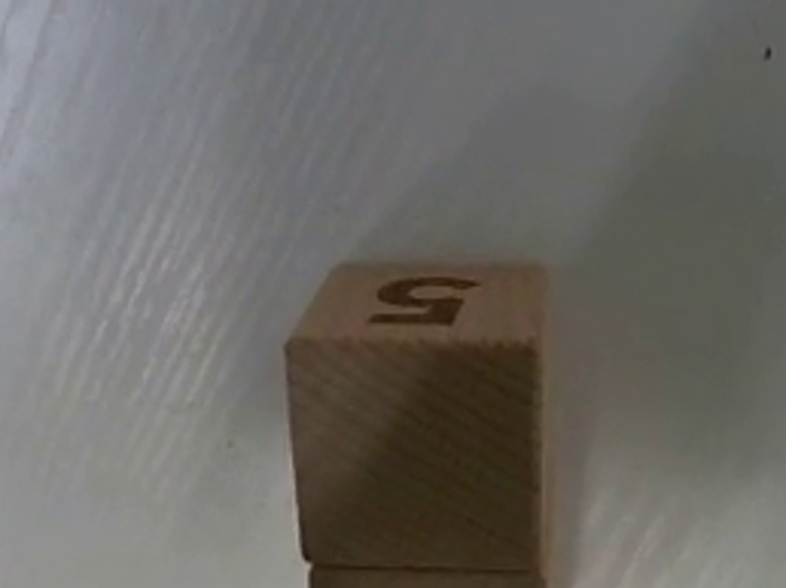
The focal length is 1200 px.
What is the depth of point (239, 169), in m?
0.156
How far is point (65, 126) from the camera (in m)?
0.155
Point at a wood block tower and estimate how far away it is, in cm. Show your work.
Position in the image: (412, 361)
Edges: (298, 516), (548, 513)
Size in the image = sqrt((548 - 298)^2 + (516 - 513)^2) = 250 px
Real size: about 3.0 cm
Distance from the camera = focal length * real size / size in the image = 1200 * 3.0 / 250 = 14.4 cm
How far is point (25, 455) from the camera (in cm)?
17.7
